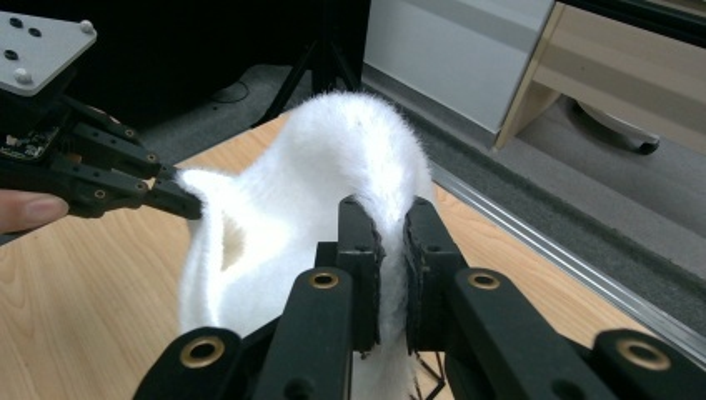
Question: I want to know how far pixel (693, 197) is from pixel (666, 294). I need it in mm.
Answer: 518 millimetres.

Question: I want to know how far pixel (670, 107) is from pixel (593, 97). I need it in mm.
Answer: 196 millimetres.

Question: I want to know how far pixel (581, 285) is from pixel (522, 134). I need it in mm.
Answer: 1298 millimetres.

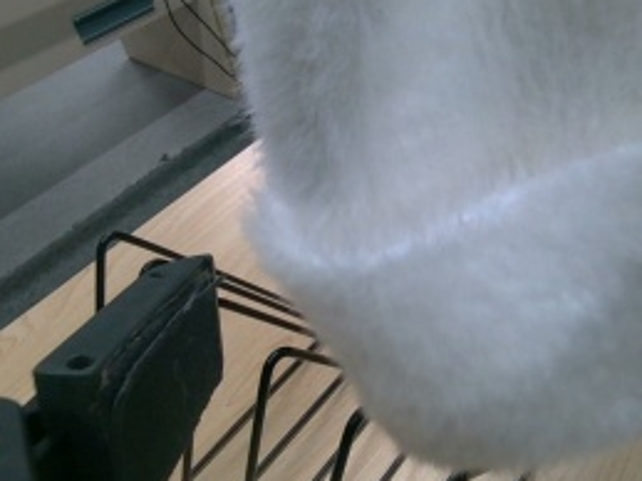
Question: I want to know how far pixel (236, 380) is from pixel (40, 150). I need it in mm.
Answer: 1560 millimetres.

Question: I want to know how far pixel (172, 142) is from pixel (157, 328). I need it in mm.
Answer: 1617 millimetres.

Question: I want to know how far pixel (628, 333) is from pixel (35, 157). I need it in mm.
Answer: 1795 millimetres.

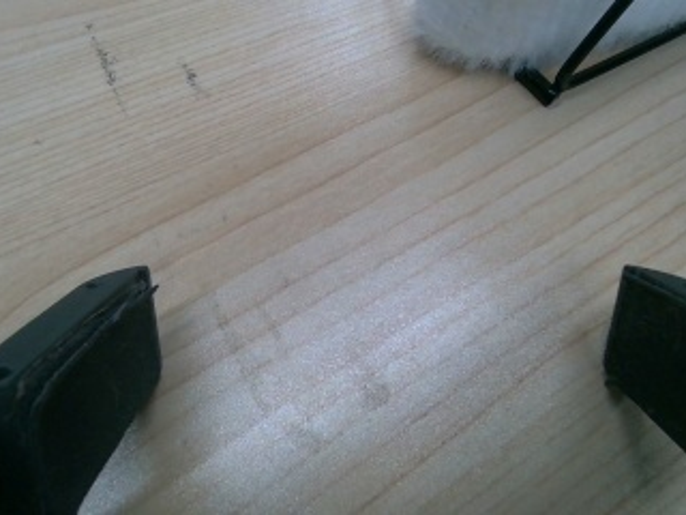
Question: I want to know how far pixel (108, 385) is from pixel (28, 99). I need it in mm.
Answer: 105 millimetres.

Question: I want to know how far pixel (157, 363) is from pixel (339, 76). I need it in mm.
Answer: 92 millimetres.

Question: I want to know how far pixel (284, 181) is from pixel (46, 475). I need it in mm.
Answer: 81 millimetres.

